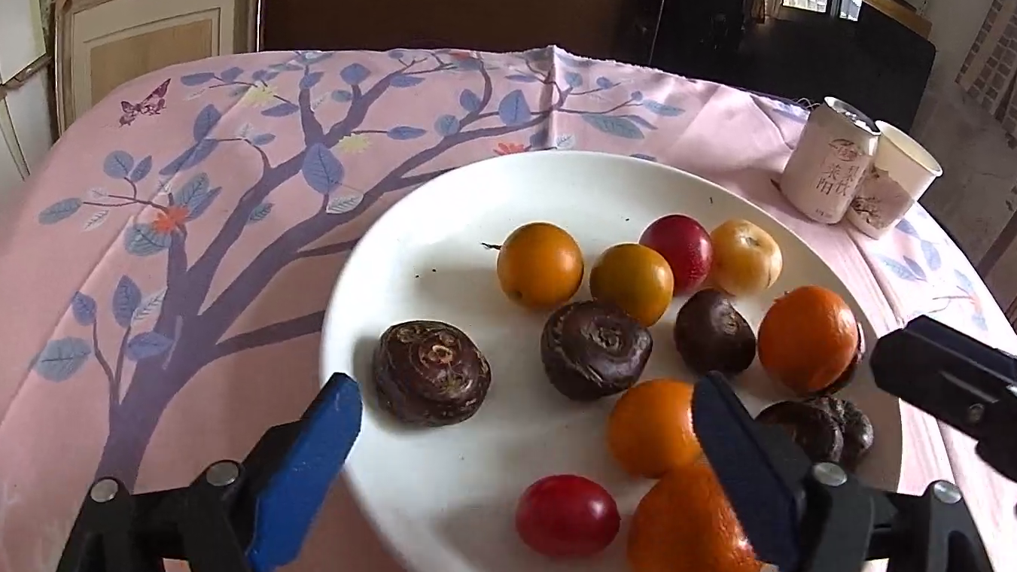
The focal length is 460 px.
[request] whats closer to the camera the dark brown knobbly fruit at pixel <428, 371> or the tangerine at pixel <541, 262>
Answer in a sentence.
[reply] The dark brown knobbly fruit is closer to the camera.
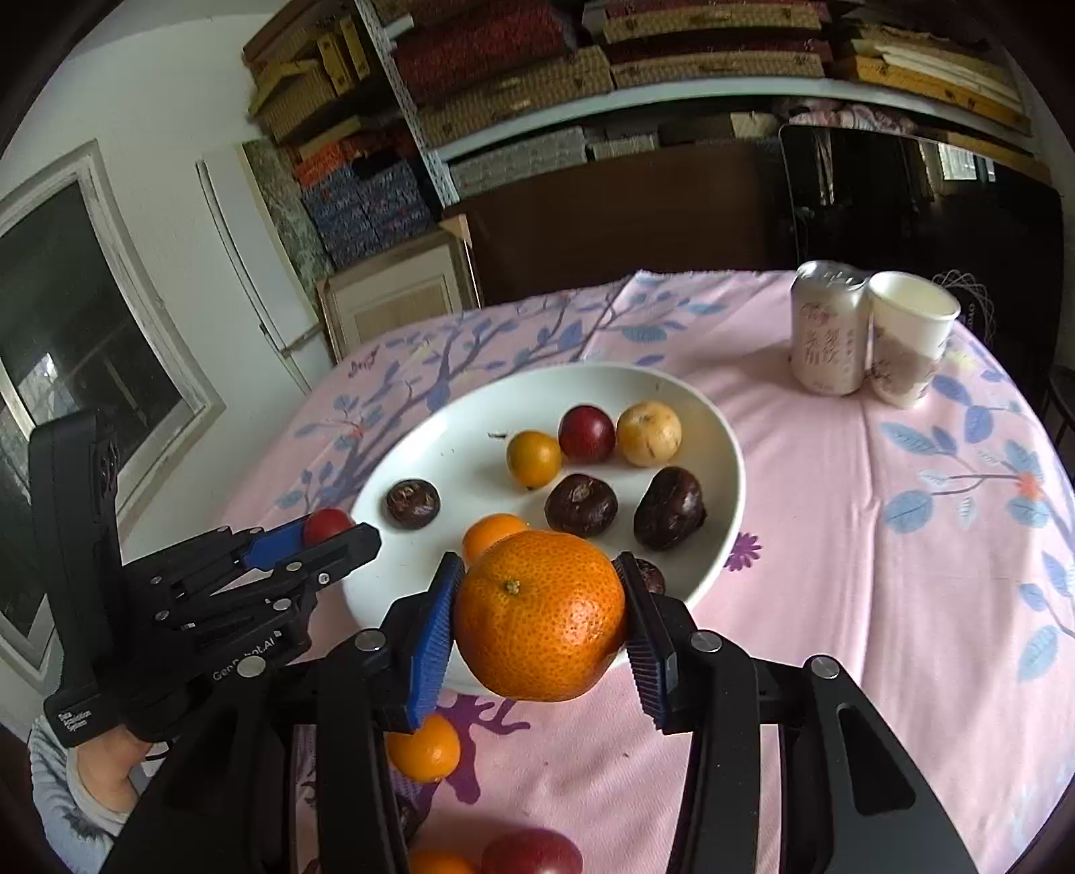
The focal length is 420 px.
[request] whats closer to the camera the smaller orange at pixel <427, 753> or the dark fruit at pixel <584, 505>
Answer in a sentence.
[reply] The smaller orange is closer to the camera.
